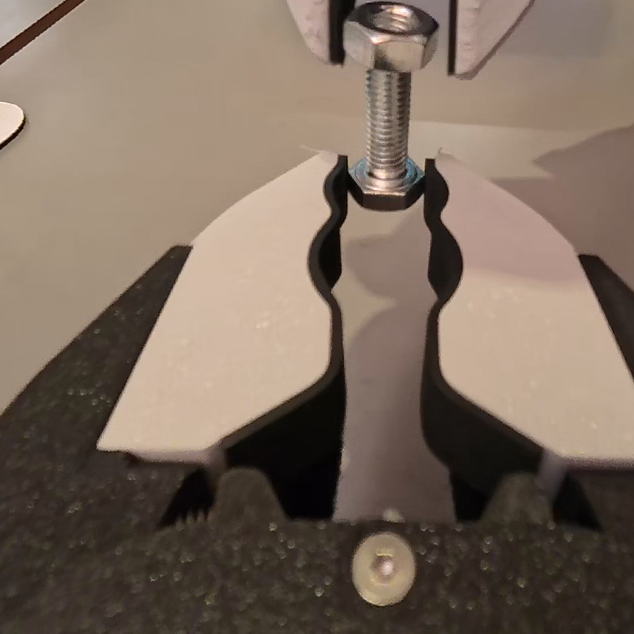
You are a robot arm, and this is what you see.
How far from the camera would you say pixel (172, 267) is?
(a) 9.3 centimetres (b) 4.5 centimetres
a
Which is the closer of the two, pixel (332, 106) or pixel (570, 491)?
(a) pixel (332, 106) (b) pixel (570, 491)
b
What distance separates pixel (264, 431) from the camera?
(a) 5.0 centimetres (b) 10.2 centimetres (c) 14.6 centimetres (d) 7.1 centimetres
d
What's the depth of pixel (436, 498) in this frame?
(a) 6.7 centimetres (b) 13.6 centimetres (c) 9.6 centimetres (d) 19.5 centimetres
d
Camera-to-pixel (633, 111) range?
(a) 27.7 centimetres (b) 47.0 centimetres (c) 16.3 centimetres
a
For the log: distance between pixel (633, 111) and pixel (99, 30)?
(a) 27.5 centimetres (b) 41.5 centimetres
b
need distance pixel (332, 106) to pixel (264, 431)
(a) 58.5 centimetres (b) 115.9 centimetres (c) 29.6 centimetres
c
